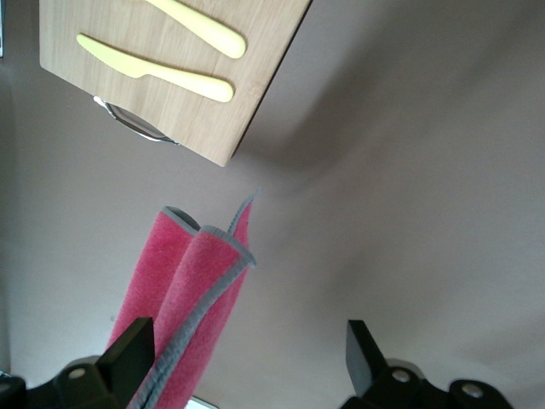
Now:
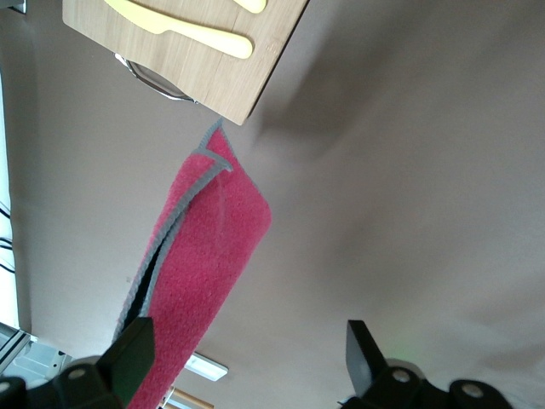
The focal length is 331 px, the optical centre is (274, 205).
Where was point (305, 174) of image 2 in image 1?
[292, 214]
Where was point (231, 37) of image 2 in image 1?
[211, 82]
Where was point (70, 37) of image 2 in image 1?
[48, 80]
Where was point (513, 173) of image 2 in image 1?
[504, 213]
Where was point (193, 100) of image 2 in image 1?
[174, 142]
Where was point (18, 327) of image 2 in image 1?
out of view
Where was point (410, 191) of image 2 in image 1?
[401, 231]
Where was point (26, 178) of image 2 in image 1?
[5, 217]
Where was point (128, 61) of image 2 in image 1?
[107, 104]
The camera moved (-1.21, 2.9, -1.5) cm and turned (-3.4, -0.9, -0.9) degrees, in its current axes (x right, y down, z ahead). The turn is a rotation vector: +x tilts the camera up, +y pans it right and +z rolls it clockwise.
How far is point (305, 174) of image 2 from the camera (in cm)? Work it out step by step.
Same point in image 1: (292, 214)
Lens distortion: small
Without the rotation = (292, 214) rotated by (3.4, 0.9, 0.9) degrees = (297, 195)
Parallax in y = 195 - 174 = 21 px
Pixels from centre = 195 - 205 = -10 px
Depth = (focal length × move down - pixels from centre × move ahead) / parallax = (331 × 2.9 - (-10) × (-1.5)) / 21 = (959.9 - 15) / 21 = 944.9 / 21 = 45.0 cm
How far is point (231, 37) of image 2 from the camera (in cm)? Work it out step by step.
Same point in image 1: (211, 82)
Lens distortion: small
Without the rotation = (211, 82) rotated by (3.4, 0.9, 0.9) degrees = (217, 59)
Parallax in y = 59 - 37 = 22 px
Pixels from centre = 59 - 205 = -146 px
Depth = (focal length × move down - pixels from centre × move ahead) / parallax = (331 × 2.9 - (-146) × (-1.5)) / 22 = (959.9 - 219) / 22 = 740.9 / 22 = 33.7 cm
